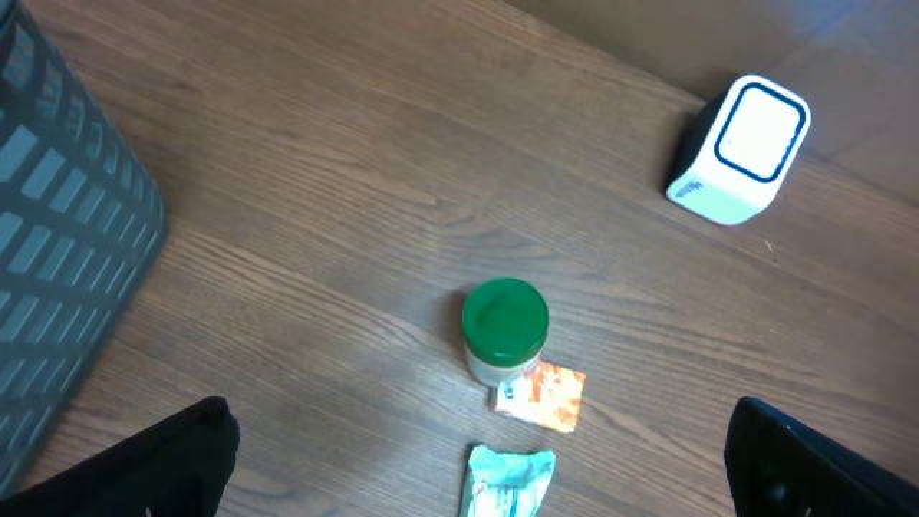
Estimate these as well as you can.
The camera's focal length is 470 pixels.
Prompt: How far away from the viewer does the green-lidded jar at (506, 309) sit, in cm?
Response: About 35.5 cm

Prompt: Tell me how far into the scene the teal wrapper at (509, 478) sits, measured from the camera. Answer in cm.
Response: About 38.7 cm

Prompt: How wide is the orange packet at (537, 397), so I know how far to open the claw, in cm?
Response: About 7.0 cm

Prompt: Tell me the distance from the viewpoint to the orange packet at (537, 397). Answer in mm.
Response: About 405 mm

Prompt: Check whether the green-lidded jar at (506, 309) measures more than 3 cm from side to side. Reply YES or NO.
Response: YES

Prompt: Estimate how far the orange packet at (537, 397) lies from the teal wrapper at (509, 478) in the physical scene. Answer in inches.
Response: About 2.8 in

